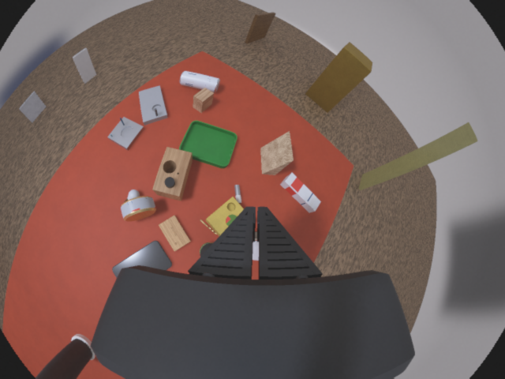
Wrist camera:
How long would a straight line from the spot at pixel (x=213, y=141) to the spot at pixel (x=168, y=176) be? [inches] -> 7
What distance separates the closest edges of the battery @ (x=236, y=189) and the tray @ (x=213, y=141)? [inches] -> 2
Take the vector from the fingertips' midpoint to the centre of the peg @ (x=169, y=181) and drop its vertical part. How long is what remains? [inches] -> 6
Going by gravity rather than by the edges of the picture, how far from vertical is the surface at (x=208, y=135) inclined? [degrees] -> 90
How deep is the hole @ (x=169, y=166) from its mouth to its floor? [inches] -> 2
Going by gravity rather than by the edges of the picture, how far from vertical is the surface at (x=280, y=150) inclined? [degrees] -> 20
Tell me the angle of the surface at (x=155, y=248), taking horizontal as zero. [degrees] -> 1
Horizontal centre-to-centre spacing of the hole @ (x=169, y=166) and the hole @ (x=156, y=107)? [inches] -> 9
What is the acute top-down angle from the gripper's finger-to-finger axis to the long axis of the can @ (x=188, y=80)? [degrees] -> 9
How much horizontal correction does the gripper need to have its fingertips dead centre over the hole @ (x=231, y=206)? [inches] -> 3
